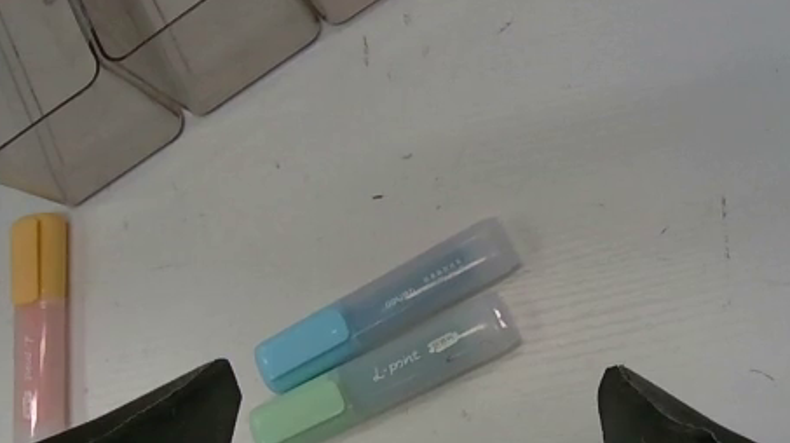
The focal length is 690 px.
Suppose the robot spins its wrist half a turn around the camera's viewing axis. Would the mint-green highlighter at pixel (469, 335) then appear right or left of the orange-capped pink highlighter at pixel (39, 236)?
Left
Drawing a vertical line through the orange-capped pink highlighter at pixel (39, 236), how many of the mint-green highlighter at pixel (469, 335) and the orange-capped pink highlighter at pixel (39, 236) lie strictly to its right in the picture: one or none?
One
